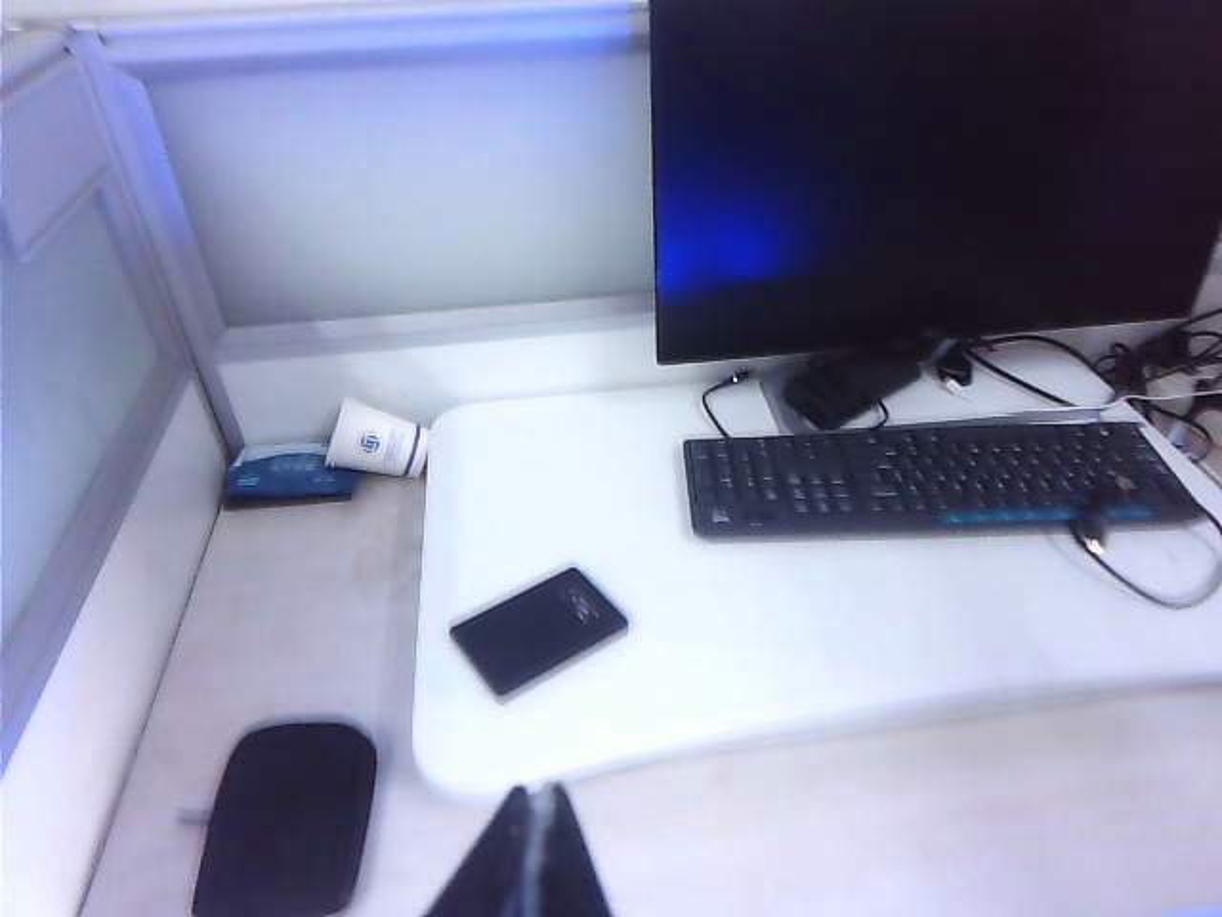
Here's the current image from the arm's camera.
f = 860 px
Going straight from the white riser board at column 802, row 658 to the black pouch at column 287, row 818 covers 39 cm.
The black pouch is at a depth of 60 cm.
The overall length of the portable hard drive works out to 12 cm.
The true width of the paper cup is 6 cm.
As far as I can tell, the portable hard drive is 67 cm from the camera.
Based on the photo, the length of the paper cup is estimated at 9 cm.
